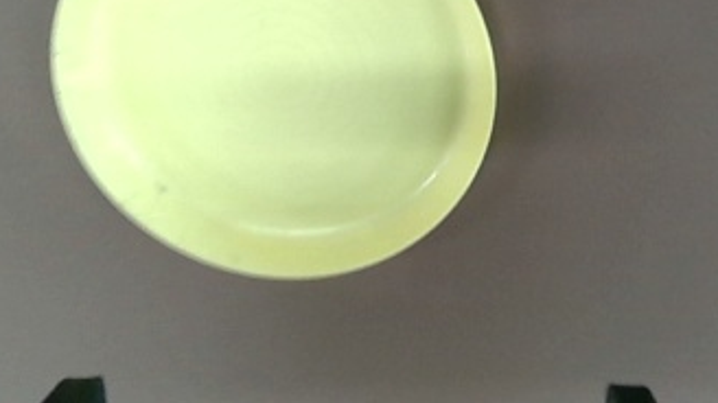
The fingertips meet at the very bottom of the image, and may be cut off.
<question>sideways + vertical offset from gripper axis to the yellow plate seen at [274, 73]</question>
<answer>Left: 50 millimetres and up: 44 millimetres</answer>
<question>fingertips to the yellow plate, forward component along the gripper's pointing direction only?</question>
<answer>210 millimetres</answer>
